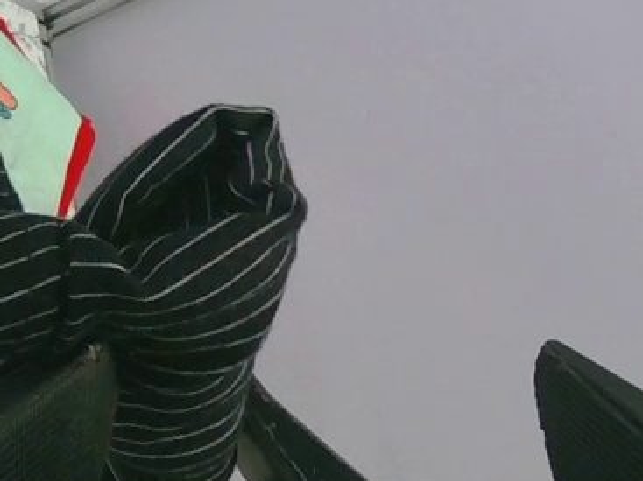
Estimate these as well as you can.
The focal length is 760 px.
Operator: distance from camera to the surface at <109, 133>? A rough figure will do. Spell it out.
Robot: ninety-three centimetres
Operator: Determine whether the surface at <317, 182> is located at a distance greater than 37 centimetres from the camera.
Robot: yes
Operator: Please tell me the depth of the surface at <565, 277> as seen from the camera. A rough figure will do. Spell it out.
Robot: seventy-four centimetres
Operator: The surface at <179, 415> vs the surface at <435, 51>: is the first one nearer the camera?
Robot: yes
